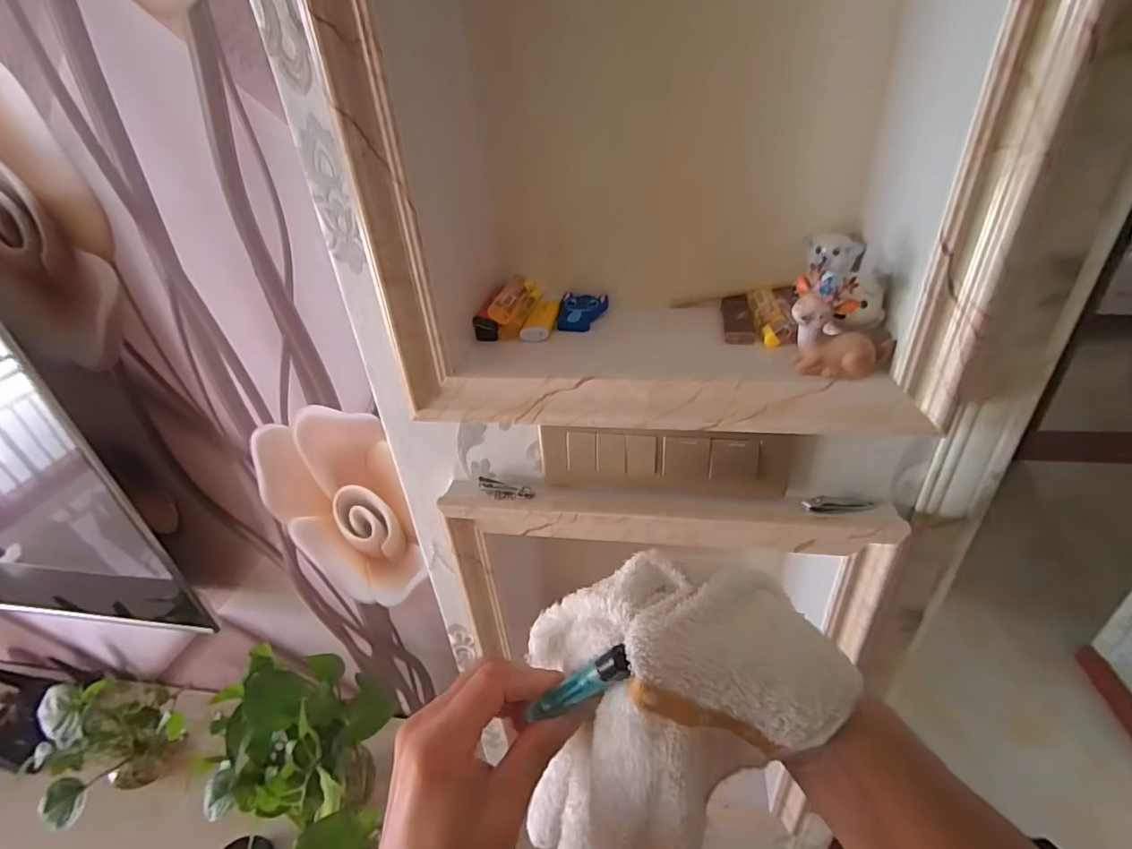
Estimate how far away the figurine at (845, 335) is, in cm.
33.4
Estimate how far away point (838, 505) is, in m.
0.407
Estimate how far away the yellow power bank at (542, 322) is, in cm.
45.4
